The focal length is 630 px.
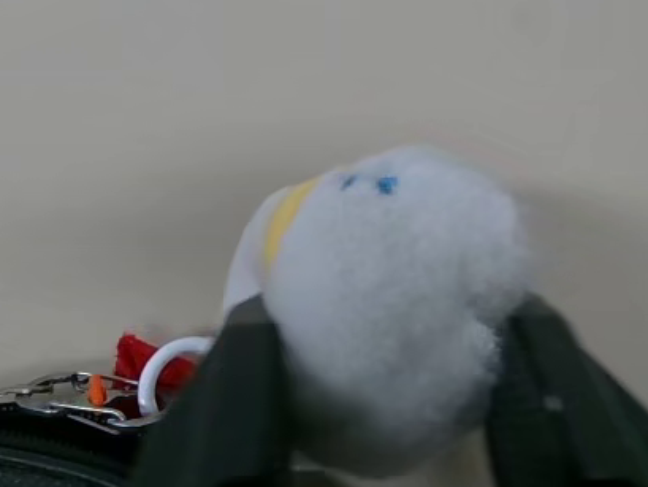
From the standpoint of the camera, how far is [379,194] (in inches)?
3.11

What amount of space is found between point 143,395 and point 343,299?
0.061 metres

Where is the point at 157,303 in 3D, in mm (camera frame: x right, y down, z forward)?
(-39, 14, 147)

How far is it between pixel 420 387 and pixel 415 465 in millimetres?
13

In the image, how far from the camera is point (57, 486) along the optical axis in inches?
4.16

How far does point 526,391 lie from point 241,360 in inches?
1.27

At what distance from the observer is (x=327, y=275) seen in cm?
7.6

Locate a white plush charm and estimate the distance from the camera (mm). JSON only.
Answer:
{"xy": [379, 310], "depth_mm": 74}

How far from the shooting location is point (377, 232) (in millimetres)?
76

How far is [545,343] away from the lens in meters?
0.074

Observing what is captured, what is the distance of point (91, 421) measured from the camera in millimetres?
123

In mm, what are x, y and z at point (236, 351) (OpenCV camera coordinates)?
(-10, 13, 73)

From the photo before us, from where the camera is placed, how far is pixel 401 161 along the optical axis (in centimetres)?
8.5

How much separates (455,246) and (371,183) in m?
0.014

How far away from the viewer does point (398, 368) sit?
0.243 ft
